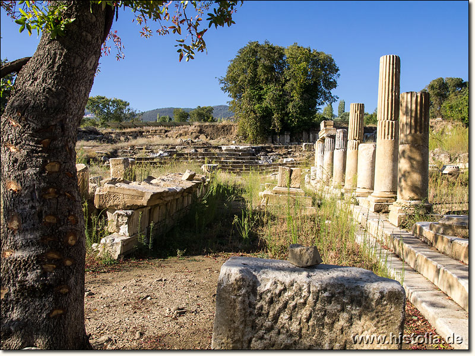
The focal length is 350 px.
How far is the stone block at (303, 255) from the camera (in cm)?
239.6
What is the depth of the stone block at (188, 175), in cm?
850.0
